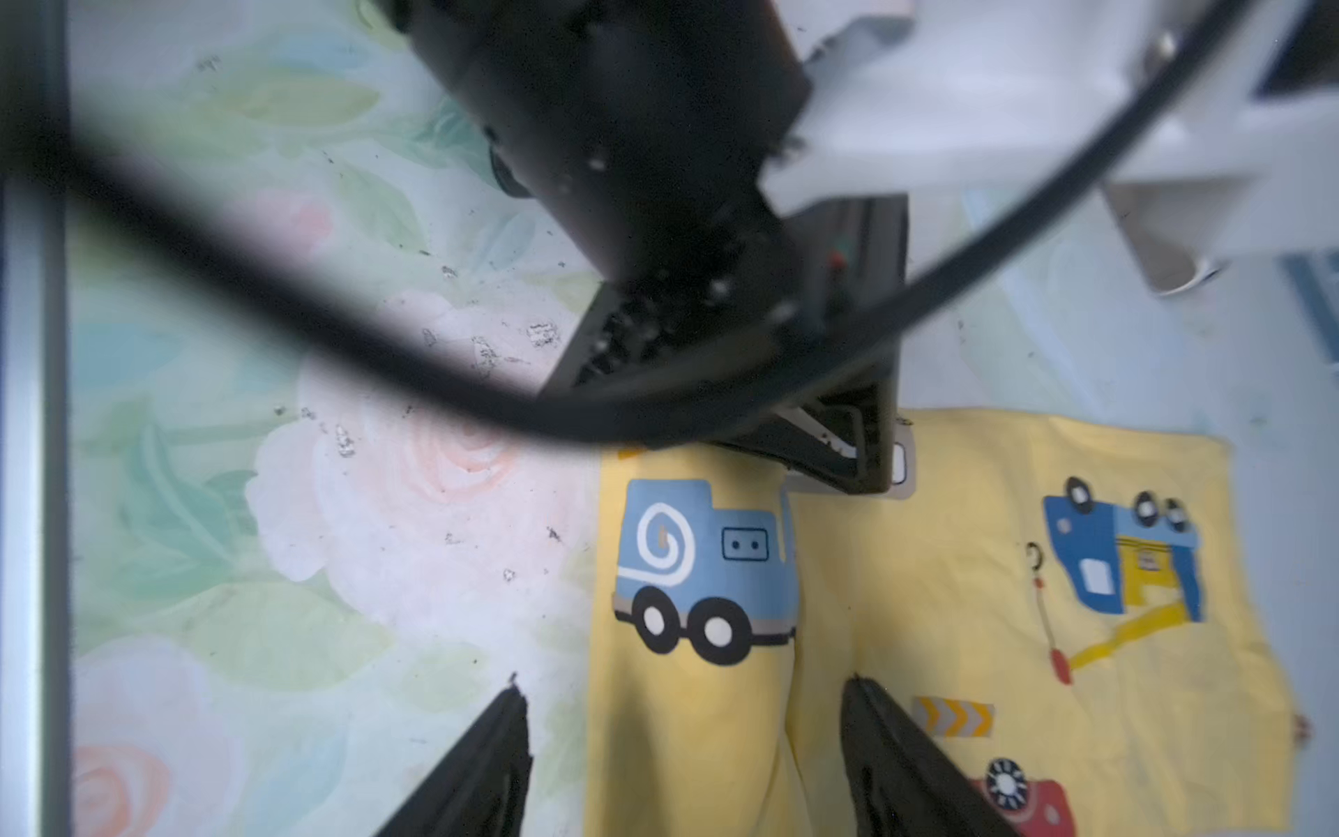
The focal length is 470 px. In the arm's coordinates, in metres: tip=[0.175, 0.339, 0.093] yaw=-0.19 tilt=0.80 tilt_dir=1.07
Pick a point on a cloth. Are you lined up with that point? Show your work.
Cloth: pixel (1034, 591)
Where the gripper would land if it went straight down: (619, 656)
Error right in the picture ≈ 0.199 m
Error up in the picture ≈ 0.019 m
Picture right, in the arm's axes = (cos(yaw), sin(yaw)) = (cos(-0.19), sin(-0.19)) = (0.982, -0.189)
Picture up, in the arm's axes = (-sin(yaw), cos(yaw)) = (0.189, 0.982)
Move = error right × picture right + error up × picture up = 0.199 × (0.982, -0.189) + 0.019 × (0.189, 0.982) = (0.199, -0.019) m
Target = tip + move = (0.175, 0.339) + (0.199, -0.019) = (0.374, 0.320) m
Distance to move = √(0.199² + (-0.019)²) = 0.200 m
Lined up (within 0.02 m)? 0.200 ≥ 0.02, so no
